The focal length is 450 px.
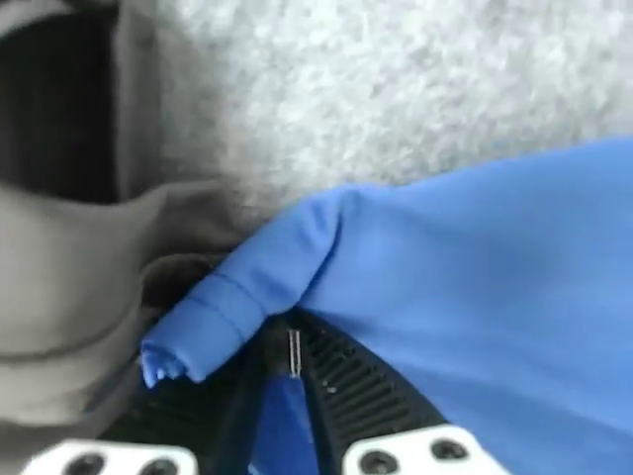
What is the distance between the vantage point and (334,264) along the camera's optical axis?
10.9 cm

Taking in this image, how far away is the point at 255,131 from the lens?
0.102m

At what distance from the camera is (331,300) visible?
11.3 centimetres

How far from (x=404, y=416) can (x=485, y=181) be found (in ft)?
0.176

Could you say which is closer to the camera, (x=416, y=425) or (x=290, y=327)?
(x=416, y=425)

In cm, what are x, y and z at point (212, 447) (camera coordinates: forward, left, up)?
(7.6, 1.6, -3.6)

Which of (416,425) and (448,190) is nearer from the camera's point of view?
(416,425)

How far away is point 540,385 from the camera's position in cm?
11.6

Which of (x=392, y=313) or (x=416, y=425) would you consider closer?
(x=416, y=425)

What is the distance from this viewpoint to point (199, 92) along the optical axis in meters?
0.098

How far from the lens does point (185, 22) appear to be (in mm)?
92

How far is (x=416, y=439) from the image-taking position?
0.245ft

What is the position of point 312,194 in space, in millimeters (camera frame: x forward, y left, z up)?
(107, -2, 9)

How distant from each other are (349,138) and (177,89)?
1.55 inches

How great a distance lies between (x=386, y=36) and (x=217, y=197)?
52mm

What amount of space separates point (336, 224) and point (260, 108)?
0.031 meters

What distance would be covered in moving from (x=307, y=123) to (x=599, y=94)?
0.064m

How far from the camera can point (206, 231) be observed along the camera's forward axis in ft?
0.352

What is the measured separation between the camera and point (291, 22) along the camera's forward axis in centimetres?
9.2

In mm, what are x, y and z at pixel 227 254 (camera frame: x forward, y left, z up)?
(110, 19, -5)

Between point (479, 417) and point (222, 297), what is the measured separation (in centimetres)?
7.5
